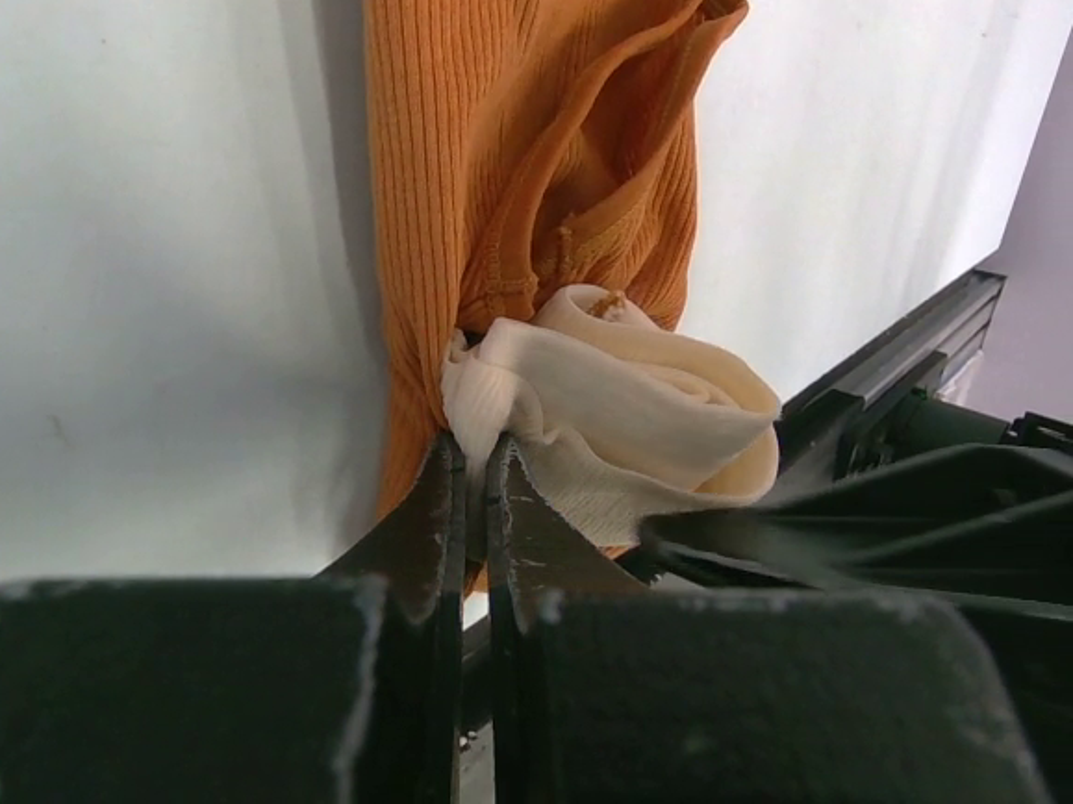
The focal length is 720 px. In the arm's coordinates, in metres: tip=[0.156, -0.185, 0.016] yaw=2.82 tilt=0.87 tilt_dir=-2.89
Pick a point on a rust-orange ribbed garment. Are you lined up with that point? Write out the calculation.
Rust-orange ribbed garment: pixel (527, 138)
Going straight down, the gripper lands at: (433, 425)
Offset right in the picture ≈ 0.025 m
Offset up in the picture ≈ 0.058 m
Picture right, in the arm's axes = (cos(yaw), sin(yaw)) = (cos(2.82), sin(2.82)) = (-0.949, 0.316)
Picture up, in the arm's axes = (-sin(yaw), cos(yaw)) = (-0.316, -0.949)
Move = offset right × picture right + offset up × picture up = 0.025 × (-0.949, 0.316) + 0.058 × (-0.316, -0.949) = (-0.042, -0.047) m
Target = tip + move = (0.156, -0.185) + (-0.042, -0.047) = (0.114, -0.232) m
Length of the move = √((-0.042)² + (-0.047)²) = 0.063 m
Lined up (within 0.02 m)? 0.063 ≥ 0.02, so no
